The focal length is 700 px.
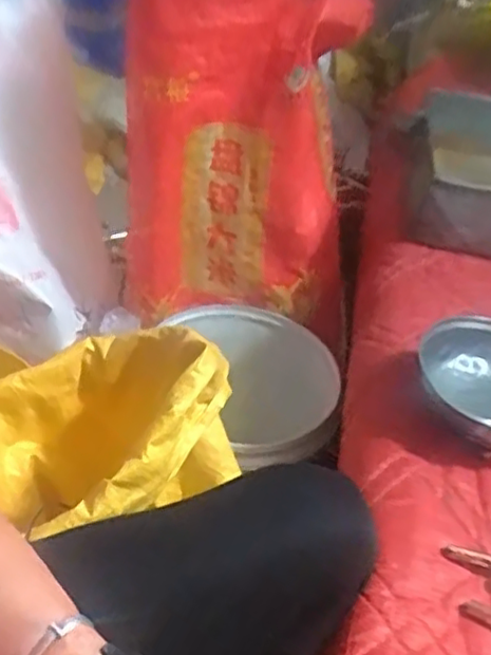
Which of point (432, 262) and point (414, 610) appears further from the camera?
point (432, 262)

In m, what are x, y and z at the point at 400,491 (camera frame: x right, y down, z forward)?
(0.121, 0.128, 0.541)

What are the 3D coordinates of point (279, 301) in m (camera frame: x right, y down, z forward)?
(0.049, -0.037, 1.035)

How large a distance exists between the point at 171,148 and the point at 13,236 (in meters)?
0.31

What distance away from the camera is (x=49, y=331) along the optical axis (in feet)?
3.48

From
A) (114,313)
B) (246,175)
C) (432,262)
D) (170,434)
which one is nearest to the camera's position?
(170,434)

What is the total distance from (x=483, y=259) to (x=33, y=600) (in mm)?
690

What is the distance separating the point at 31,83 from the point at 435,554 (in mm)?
884

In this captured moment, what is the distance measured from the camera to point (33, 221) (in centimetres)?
109.0

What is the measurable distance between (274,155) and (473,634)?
0.64m

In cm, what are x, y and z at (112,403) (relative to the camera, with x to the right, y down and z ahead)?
(-14.5, 8.3, 75.2)

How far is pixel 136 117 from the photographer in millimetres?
931

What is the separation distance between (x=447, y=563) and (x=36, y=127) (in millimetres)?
878

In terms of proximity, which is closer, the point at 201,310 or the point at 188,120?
the point at 188,120

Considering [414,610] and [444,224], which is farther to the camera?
[444,224]

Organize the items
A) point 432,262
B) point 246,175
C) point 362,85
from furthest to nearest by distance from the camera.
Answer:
point 362,85, point 246,175, point 432,262

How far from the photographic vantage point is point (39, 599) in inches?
14.17

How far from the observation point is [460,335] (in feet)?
2.20

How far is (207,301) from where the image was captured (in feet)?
3.39

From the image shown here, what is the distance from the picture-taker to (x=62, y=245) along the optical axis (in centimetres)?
113.1

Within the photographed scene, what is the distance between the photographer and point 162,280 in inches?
39.48

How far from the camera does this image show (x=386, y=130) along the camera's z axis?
1044mm

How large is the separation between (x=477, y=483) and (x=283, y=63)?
1.846ft
